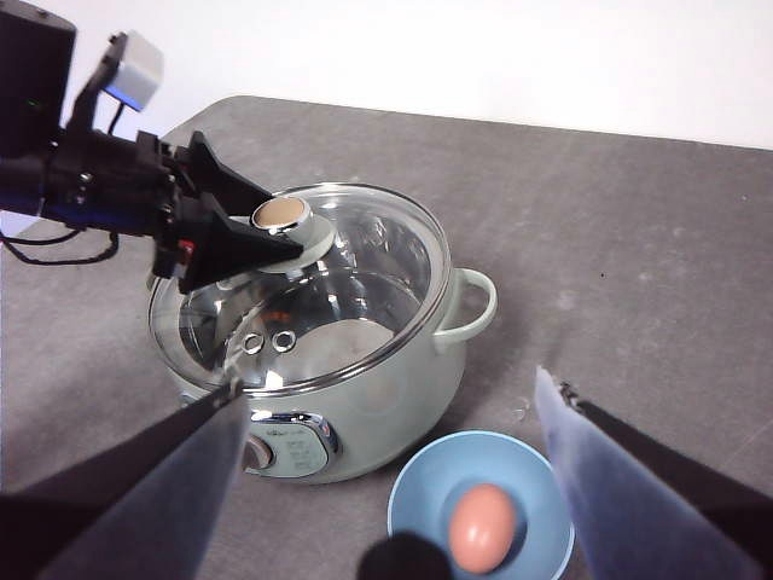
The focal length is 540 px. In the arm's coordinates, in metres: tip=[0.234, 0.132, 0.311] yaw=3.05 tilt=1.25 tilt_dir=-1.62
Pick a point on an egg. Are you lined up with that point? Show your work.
Egg: pixel (480, 528)
Where the gripper would land if it went straight down: below the picture
Offset right in the picture ≈ 0.030 m
Offset up in the picture ≈ 0.090 m
Picture right, in the arm's axes = (cos(yaw), sin(yaw)) = (cos(3.05), sin(3.05)) = (-0.996, 0.091)
Picture up, in the arm's axes = (-sin(yaw), cos(yaw)) = (-0.091, -0.996)
Move = offset right · picture right + offset up · picture up = 0.030 · (-0.996, 0.091) + 0.090 · (-0.091, -0.996) = (-0.038, -0.087) m
New position = tip + move = (0.234, 0.132) + (-0.038, -0.087) = (0.196, 0.045) m
Distance to move = √((-0.038)² + (-0.087)²) = 0.095 m
Lined up (within 0.02 m)? 0.095 ≥ 0.02, so no
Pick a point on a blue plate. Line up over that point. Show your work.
Blue plate: pixel (417, 489)
Where the gripper would land if it went straight down: below the picture
Offset right in the picture ≈ -0.011 m
Offset up in the picture ≈ 0.119 m
Picture right, in the arm's axes = (cos(yaw), sin(yaw)) = (cos(3.05), sin(3.05)) = (-0.996, 0.091)
Picture up, in the arm's axes = (-sin(yaw), cos(yaw)) = (-0.091, -0.996)
Move = offset right · picture right + offset up · picture up = -0.011 · (-0.996, 0.091) + 0.119 · (-0.091, -0.996) = (0.000, -0.120) m
New position = tip + move = (0.234, 0.132) + (0.000, -0.120) = (0.234, 0.012) m
Distance to move = √(0.000² + (-0.120)²) = 0.120 m
Lined up before moving (within 0.02 m)? 0.120 ≥ 0.02, so no
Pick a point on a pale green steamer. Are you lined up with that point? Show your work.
Pale green steamer: pixel (417, 367)
Where the gripper would land if it went straight down: below the picture
Offset right in the picture ≈ -0.004 m
Offset up in the picture ≈ 0.170 m
Picture right, in the arm's axes = (cos(yaw), sin(yaw)) = (cos(3.05), sin(3.05)) = (-0.996, 0.091)
Picture up, in the arm's axes = (-sin(yaw), cos(yaw)) = (-0.091, -0.996)
Move = offset right · picture right + offset up · picture up = -0.004 · (-0.996, 0.091) + 0.170 · (-0.091, -0.996) = (-0.011, -0.170) m
New position = tip + move = (0.234, 0.132) + (-0.011, -0.170) = (0.223, -0.038) m
Distance to move = √((-0.011)² + (-0.170)²) = 0.170 m
Lined up (within 0.02 m)? 0.170 ≥ 0.02, so no
